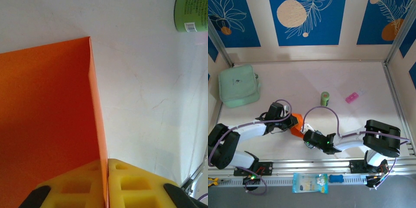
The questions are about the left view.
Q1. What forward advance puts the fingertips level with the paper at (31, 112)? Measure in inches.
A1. I'd say 0.5 in.

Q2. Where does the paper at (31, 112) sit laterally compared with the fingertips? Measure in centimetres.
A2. Roughly 4.3 cm left for the paper at (31, 112).

